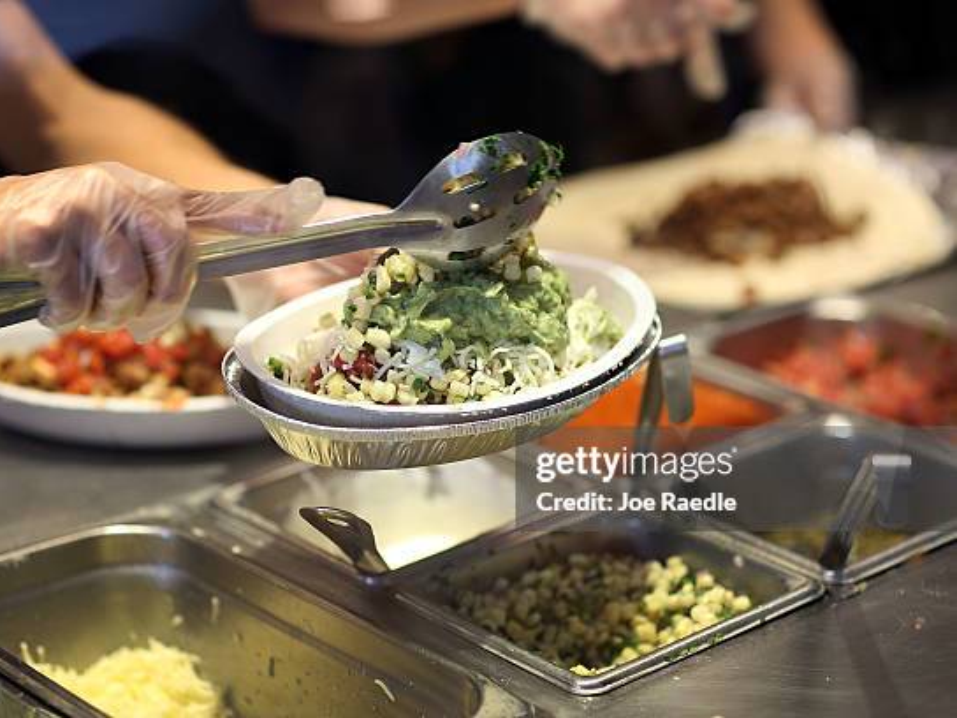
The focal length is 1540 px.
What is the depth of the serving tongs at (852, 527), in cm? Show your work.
Edges: (895, 453), (828, 589)
Physical size ≈ 17.8 cm
Apparent size = √((895 − 828)² + (589 − 453)²) = 152 px
Distance from the camera = focal length × physical size / apparent size = 1540 × 17.8 / 152 = 180.3 cm
